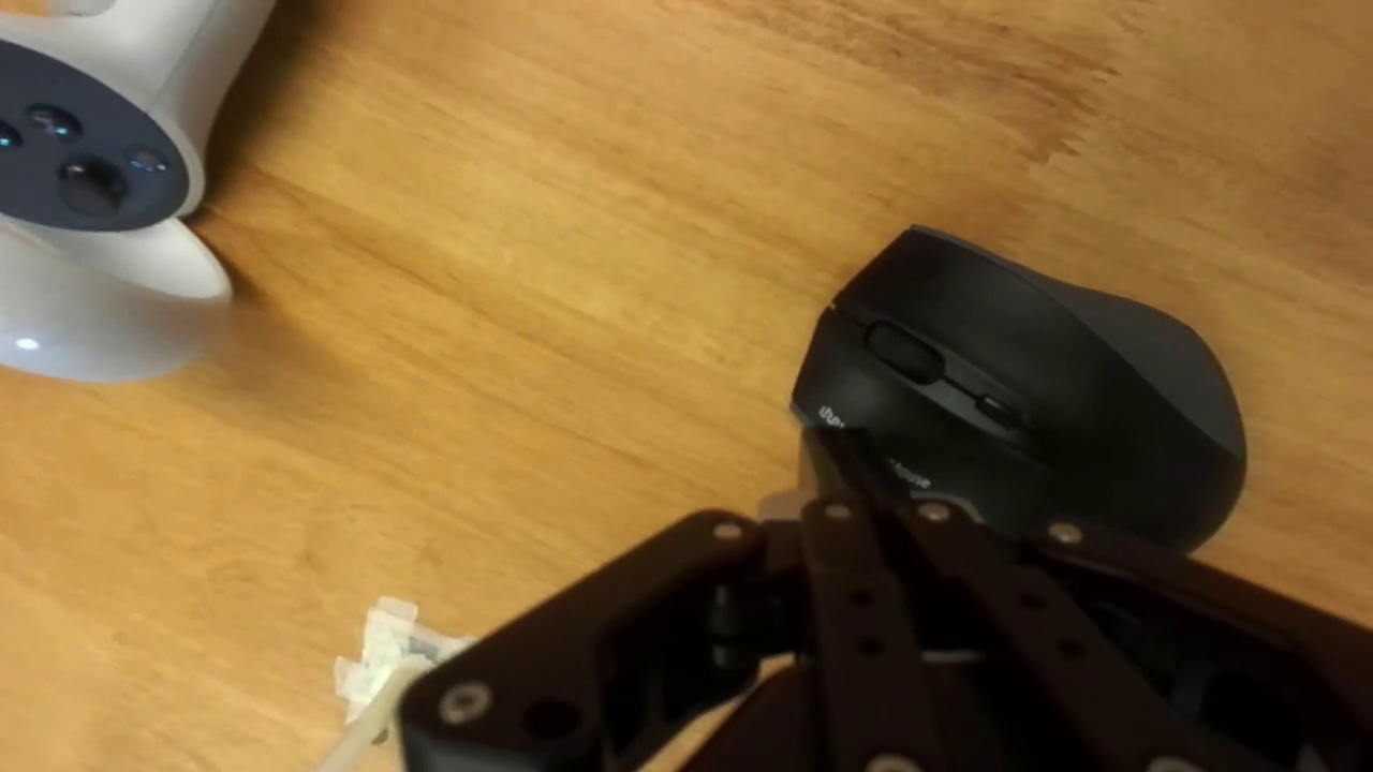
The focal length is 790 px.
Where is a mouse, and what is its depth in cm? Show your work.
Position in the image: (1051, 376)
Opposite edges: (818, 327), (1244, 480)
Size in pixels = √((1244 − 818)² + (480 − 327)²) = 453 px
Actual size ≈ 9.8 cm
Distance = focal length × actual size / size in pixels = 790 × 9.8 / 453 = 17.1 cm
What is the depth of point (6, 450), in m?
0.245
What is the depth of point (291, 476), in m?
0.232
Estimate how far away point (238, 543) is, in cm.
23.9
